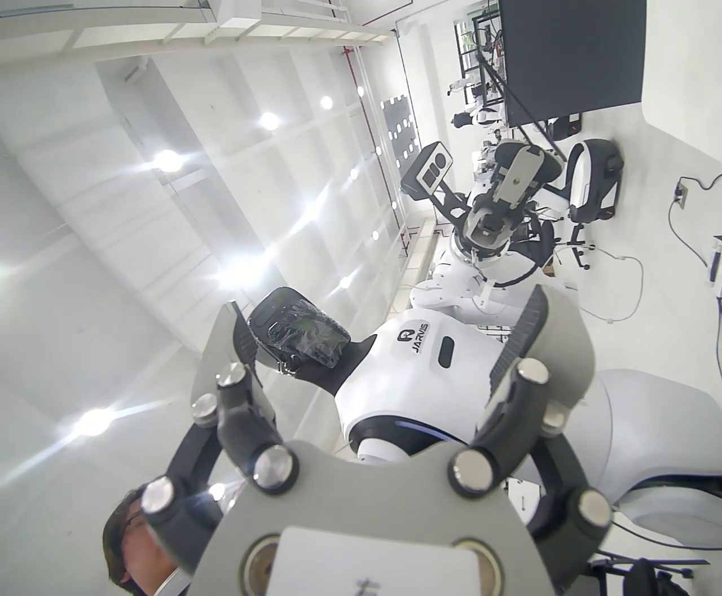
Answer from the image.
what is distance of the spot at 260,341 to the camera
Report lengths in metres.
Answer: 0.49 m
How far from the spot at 100,281 is the spot at 260,341? Report lengths in metres.
Answer: 3.62 m
Report the depth value at the spot at 100,281. Report lengths in metres.
Answer: 2.81 m
What is the distance between the camera and the spot at 163,17? Report lengths in metres.
Answer: 2.33 m
What distance is the spot at 183,411 from the camera at? Report lengths in metres.
Answer: 3.37 m
Of the spot at 216,147 and the spot at 120,52, which one is farther from the camera?
Answer: the spot at 216,147
Tell me the distance from the viewpoint to the spot at 341,143. Report lengths in metres.
Answer: 5.27 m
how far is the spot at 163,17 from the spot at 216,147 in real life
Report lengths in metres.
Answer: 1.40 m
